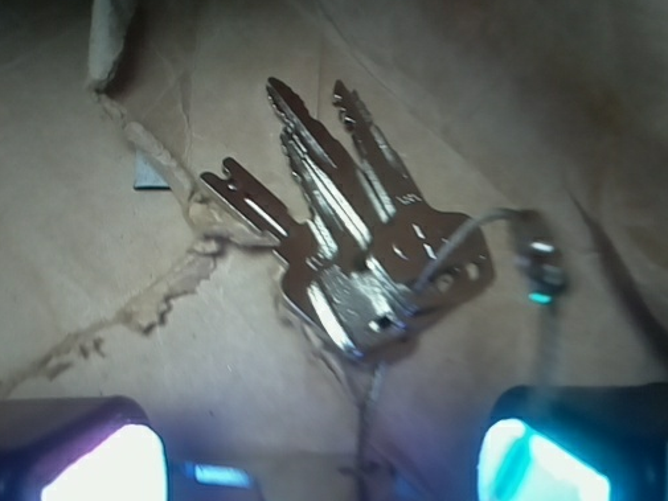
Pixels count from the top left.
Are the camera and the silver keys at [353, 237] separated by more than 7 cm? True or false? true
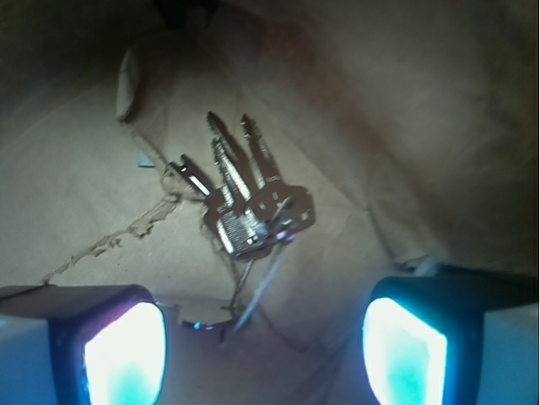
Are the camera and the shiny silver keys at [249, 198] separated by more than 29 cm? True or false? false
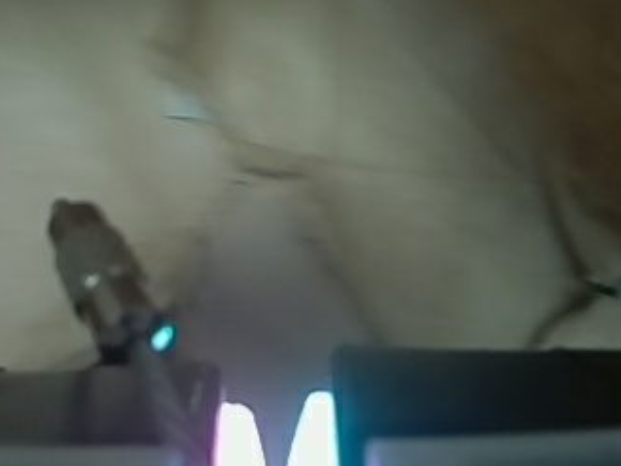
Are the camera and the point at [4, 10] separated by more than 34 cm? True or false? false
